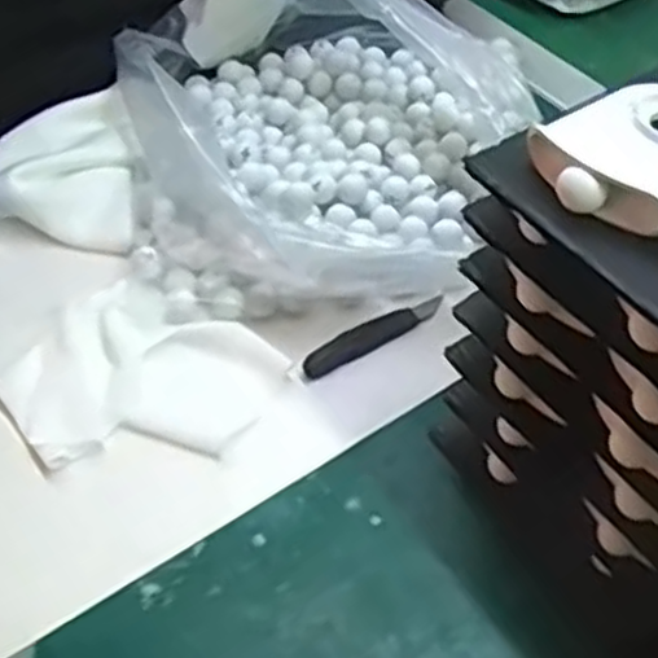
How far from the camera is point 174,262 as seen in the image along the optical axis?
50.9 cm

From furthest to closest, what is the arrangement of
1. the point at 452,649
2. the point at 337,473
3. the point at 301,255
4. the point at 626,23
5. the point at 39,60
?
1. the point at 626,23
2. the point at 39,60
3. the point at 301,255
4. the point at 337,473
5. the point at 452,649

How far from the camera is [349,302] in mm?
502

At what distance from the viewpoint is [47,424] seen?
18.56 inches

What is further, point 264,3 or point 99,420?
point 264,3

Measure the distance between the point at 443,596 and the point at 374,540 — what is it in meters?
0.04

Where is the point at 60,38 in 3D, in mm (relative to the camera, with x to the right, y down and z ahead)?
(-153, -166, 562)

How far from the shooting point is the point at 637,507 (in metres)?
0.36

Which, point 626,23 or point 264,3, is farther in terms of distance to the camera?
point 626,23

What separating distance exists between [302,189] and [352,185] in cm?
2.9

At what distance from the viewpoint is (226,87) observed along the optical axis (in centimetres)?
59.0

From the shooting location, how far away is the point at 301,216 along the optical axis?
1.635ft

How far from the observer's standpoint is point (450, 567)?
41.9cm

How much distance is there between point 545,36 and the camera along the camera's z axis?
28.06 inches

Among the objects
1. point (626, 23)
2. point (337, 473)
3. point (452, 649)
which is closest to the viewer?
point (452, 649)

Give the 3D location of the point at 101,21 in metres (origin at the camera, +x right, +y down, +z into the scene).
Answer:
(-0.131, -0.178, 0.568)

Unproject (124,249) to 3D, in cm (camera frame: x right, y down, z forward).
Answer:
(-10.7, -4.3, 53.1)

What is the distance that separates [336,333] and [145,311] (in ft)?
0.31

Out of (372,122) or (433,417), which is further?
(372,122)

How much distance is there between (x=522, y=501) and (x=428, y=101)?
25.8cm

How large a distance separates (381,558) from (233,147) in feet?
0.82

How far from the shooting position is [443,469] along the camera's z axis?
1.479 ft

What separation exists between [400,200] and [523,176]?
20.4cm
